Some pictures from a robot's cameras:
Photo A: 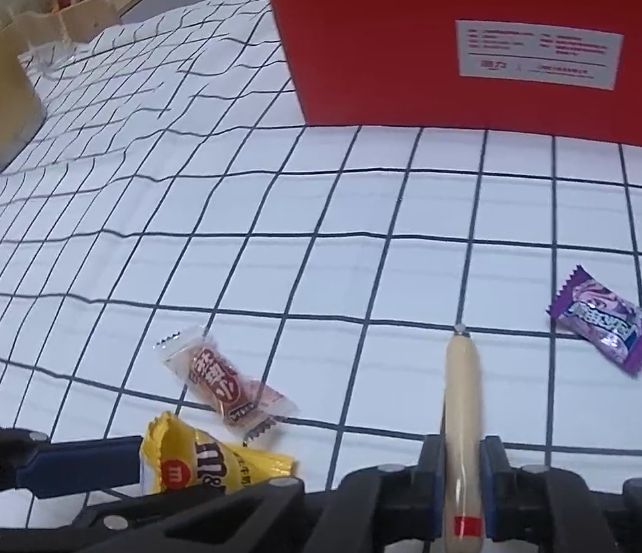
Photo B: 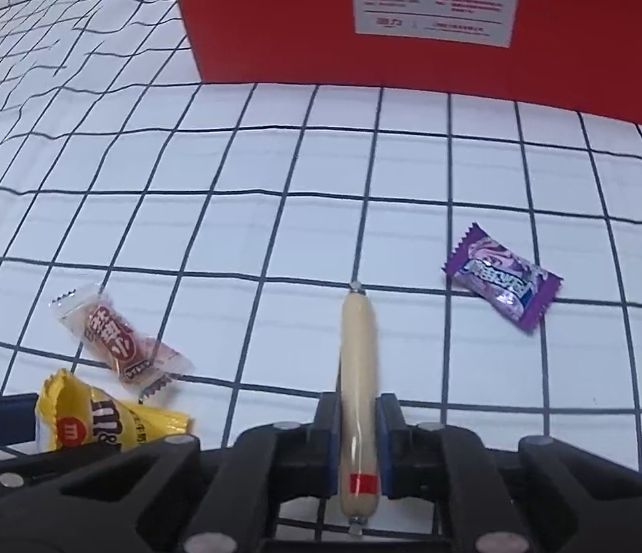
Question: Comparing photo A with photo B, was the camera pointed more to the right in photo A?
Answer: no

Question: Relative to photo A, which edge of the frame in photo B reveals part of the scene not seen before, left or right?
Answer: right

